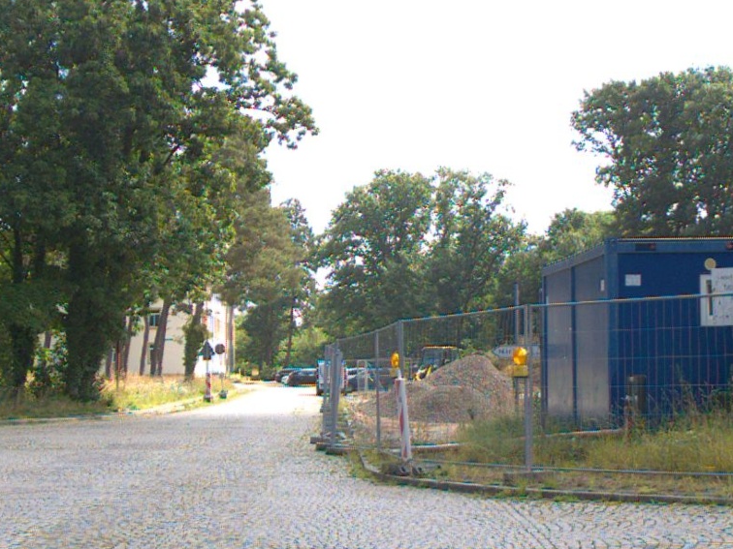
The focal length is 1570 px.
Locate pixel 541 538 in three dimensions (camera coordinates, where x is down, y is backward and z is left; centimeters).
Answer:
(218, -1345, -151)

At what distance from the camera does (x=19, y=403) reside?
170 ft

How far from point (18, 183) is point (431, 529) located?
125 ft

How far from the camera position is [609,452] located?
19.5 m

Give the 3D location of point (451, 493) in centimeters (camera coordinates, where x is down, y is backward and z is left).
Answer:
(247, -1843, -100)

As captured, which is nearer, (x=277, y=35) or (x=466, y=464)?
(x=466, y=464)

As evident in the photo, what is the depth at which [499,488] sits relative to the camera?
18117 millimetres

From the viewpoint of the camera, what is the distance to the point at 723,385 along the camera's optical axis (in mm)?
22150

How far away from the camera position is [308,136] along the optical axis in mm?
58252

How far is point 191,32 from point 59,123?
291 inches

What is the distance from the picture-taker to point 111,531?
46.5 ft

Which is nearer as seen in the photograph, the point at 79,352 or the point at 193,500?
the point at 193,500

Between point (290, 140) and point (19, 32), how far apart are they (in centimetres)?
1062

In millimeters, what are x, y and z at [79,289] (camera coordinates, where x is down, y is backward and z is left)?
(512, -55602, 10204)

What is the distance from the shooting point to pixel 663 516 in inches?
581

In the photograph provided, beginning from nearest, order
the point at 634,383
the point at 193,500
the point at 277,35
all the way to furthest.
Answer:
the point at 193,500, the point at 634,383, the point at 277,35

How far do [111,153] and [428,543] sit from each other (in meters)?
39.7

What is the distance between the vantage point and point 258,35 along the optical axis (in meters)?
59.5

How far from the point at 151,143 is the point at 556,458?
31.7 m

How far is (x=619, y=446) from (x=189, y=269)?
41.4 meters

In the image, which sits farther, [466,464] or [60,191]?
[60,191]

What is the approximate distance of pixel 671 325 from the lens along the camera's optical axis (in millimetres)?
22175

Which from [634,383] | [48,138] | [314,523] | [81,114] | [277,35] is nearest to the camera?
[314,523]
